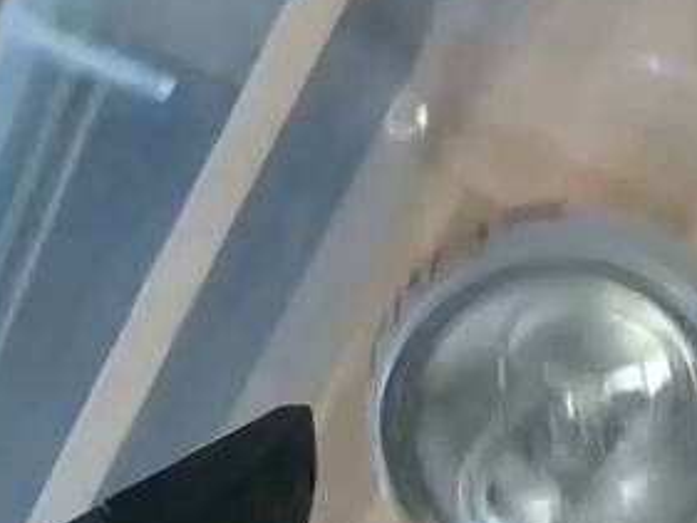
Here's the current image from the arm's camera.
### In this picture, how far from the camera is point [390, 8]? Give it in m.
0.236 meters

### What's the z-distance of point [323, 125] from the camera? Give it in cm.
24.3 centimeters

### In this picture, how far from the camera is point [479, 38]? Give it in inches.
9.0 inches

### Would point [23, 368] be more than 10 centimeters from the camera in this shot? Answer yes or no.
yes

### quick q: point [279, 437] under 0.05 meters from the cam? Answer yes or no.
no

